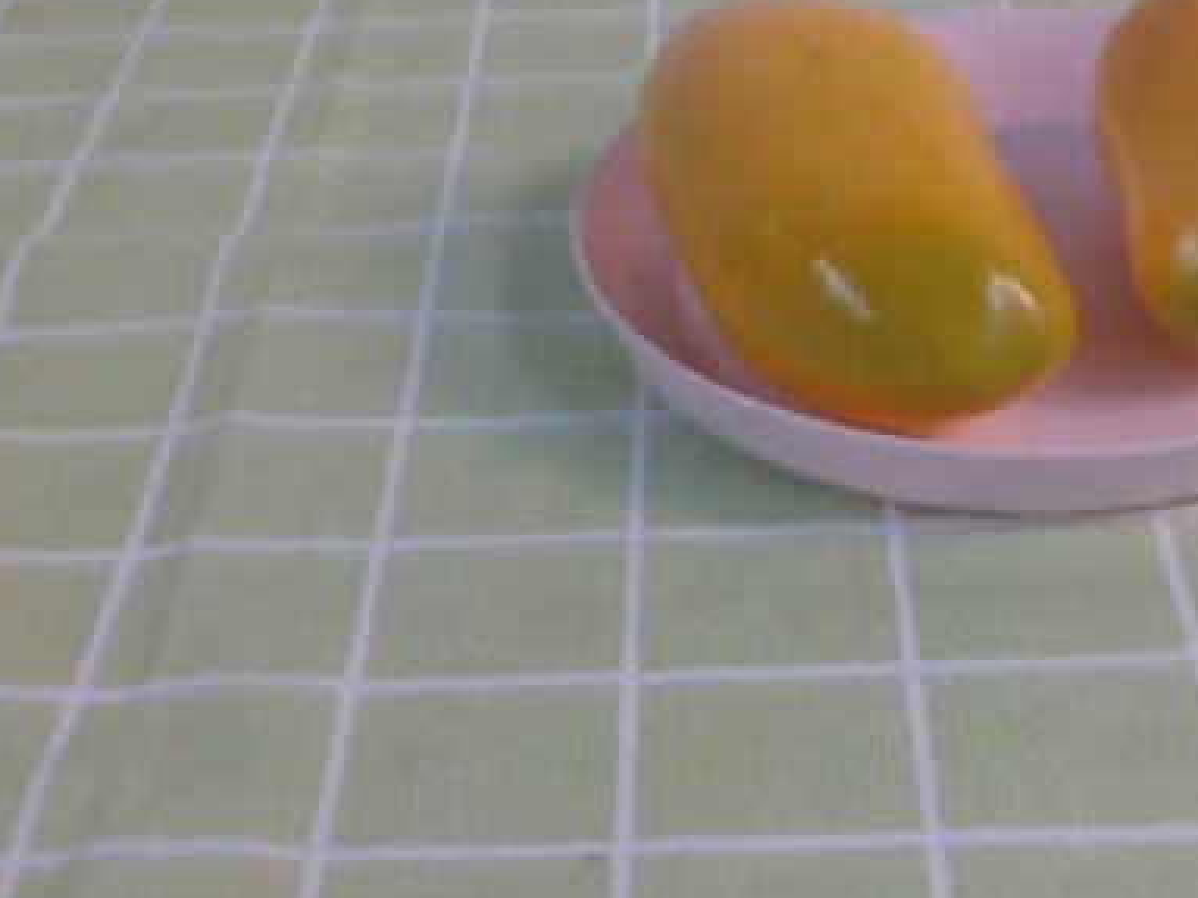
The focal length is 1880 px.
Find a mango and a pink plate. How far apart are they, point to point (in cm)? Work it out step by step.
Mango: pixel (868, 255), depth ~ 33.5 cm
Pink plate: pixel (1146, 423), depth ~ 36.8 cm
Difference in the image plane ~ 6.3 cm
Depth difference = 36.8 - 33.5 = 3.3 cm
Distance = sqrt(difference in the image plane**2 + depth difference**2) = sqrt(6.3**2 + 3.3**2) = 7.1 cm
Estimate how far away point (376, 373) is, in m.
0.403
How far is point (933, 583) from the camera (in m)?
0.337
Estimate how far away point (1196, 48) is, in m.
0.373
